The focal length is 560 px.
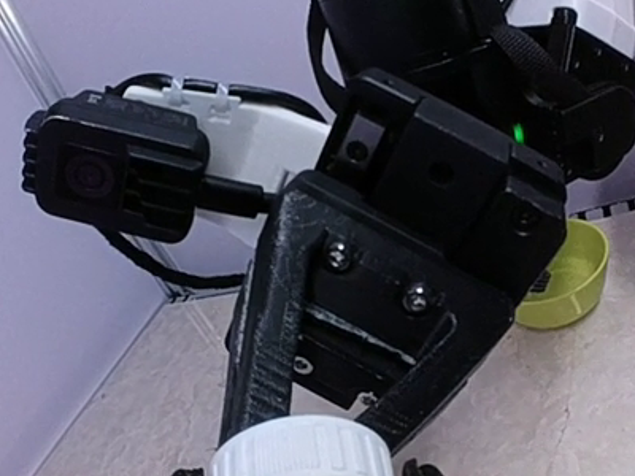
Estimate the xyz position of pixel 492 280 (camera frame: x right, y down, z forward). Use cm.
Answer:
(4.4, 1.1, 13.5)

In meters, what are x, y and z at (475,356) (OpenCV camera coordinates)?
(0.036, 0.027, 0.123)

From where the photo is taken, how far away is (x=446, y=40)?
0.643ft

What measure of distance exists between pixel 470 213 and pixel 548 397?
323 millimetres

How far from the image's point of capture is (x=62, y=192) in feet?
0.485

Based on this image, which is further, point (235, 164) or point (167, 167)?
point (235, 164)

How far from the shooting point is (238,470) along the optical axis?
81 millimetres

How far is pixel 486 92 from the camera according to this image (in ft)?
0.679

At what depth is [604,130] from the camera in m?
0.215

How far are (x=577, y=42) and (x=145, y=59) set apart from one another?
622 millimetres

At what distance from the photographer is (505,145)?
133 mm

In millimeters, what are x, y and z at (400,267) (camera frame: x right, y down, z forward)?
(19, 7, 129)

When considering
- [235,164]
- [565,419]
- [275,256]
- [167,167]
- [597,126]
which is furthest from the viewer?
[565,419]

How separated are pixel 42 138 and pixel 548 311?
0.396m

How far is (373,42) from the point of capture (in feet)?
0.653

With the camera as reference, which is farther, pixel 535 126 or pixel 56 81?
pixel 56 81

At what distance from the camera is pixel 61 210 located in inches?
5.96

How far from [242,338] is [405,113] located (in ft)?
0.221

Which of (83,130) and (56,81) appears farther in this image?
(56,81)

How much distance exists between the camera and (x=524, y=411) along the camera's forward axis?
0.395 m

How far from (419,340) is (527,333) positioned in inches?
14.52

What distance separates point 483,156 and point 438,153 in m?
0.011

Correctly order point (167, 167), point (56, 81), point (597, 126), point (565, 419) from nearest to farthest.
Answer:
point (167, 167) → point (597, 126) → point (565, 419) → point (56, 81)
